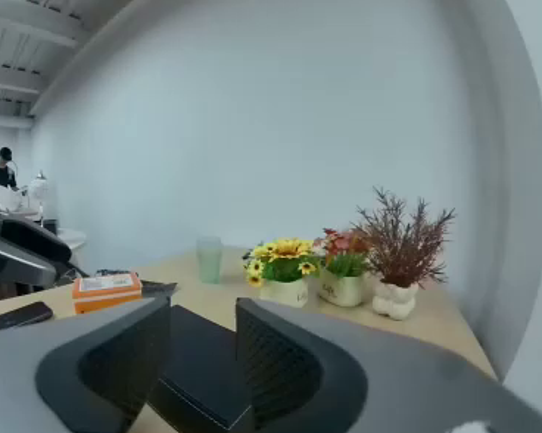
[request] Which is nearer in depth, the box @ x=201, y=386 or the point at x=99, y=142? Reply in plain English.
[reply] In this photo, of the box @ x=201, y=386 and the point at x=99, y=142, the one closer to the camera is the box @ x=201, y=386.
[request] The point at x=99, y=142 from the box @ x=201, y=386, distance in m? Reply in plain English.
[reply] The Euclidean distance from the point at x=99, y=142 to the box @ x=201, y=386 measures 2.15 metres.
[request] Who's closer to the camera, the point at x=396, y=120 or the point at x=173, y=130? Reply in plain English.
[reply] The nearer to the camera, of the point at x=396, y=120 and the point at x=173, y=130, is the point at x=396, y=120.
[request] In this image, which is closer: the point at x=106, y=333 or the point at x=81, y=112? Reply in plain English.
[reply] Of the point at x=106, y=333 and the point at x=81, y=112, the lower depth value goes to the point at x=106, y=333.
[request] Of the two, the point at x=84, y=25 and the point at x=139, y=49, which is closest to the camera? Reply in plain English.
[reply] The nearer to the camera, of the point at x=84, y=25 and the point at x=139, y=49, is the point at x=139, y=49.
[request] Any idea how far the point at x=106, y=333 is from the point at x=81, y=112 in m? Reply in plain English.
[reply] The actual distance between the point at x=106, y=333 and the point at x=81, y=112 is close to 2.75 metres.
